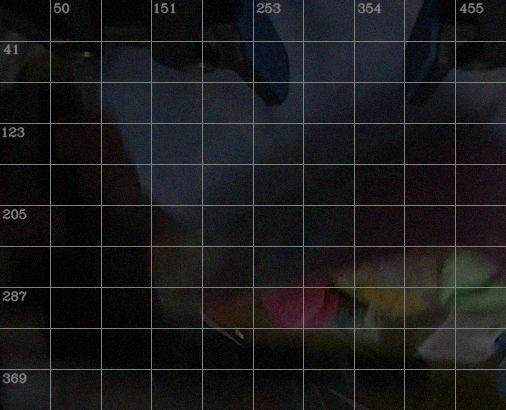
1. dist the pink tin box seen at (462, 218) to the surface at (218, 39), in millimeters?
Approx. 141mm.
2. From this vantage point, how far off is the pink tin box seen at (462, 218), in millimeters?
Approx. 202mm.
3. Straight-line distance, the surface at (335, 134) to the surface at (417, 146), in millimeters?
Approx. 46mm.
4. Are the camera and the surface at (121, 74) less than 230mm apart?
No.
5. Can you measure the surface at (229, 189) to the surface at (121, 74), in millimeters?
Approx. 114mm.
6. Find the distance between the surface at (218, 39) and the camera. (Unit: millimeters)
Approx. 103mm.
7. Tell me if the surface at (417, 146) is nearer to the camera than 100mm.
No.
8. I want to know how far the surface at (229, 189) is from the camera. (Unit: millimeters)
Approx. 382mm.
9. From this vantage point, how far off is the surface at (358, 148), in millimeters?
Approx. 281mm.
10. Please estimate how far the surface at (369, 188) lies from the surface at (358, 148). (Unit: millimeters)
Approx. 23mm.
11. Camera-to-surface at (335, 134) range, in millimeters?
Approx. 281mm.
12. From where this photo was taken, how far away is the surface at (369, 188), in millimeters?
Approx. 279mm.
